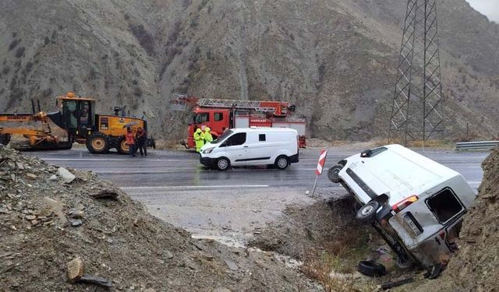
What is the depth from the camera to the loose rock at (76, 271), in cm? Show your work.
Edge pixels: (75, 257), (75, 281)
True span across the view ≈ 24.0 cm
Span in pixels = 281 - 257 = 24 px
Focal length ≈ 460 px
Distance from the camera = focal length × true span / span in pixels = 460 × 24.0 / 24 = 460.0 cm
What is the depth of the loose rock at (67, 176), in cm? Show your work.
Edge pixels: (57, 169), (73, 181)
True span across the view ≈ 28.2 cm
Span in pixels = √((73 - 57)² + (181 - 169)²) = 20 px
Distance from the camera = focal length × true span / span in pixels = 460 × 28.2 / 20 = 648.6 cm
